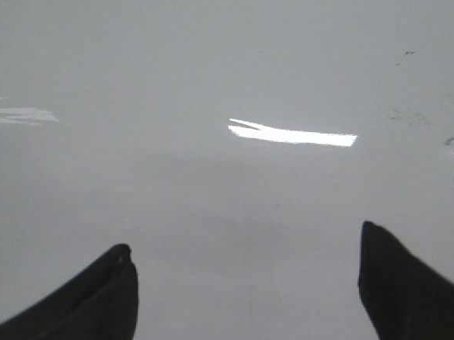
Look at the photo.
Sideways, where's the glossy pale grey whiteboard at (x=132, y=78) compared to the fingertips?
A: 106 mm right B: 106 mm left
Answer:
B: 106 mm left
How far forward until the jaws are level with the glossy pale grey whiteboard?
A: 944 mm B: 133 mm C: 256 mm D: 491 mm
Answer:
C: 256 mm
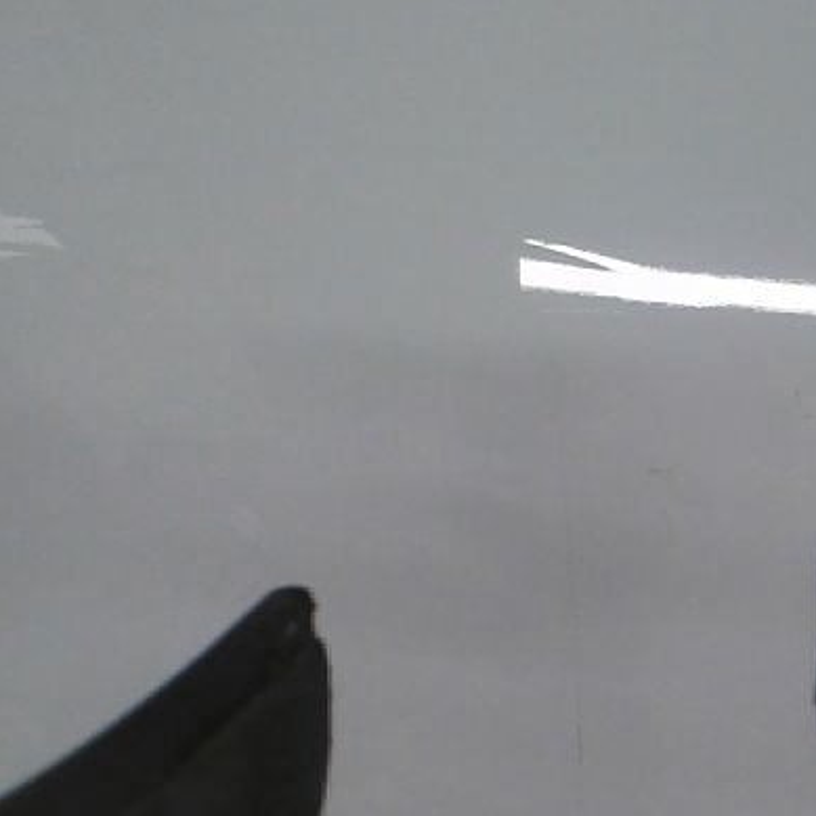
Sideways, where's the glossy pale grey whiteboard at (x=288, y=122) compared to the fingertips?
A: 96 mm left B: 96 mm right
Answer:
A: 96 mm left
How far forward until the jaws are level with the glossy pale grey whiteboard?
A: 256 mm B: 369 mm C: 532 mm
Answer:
A: 256 mm
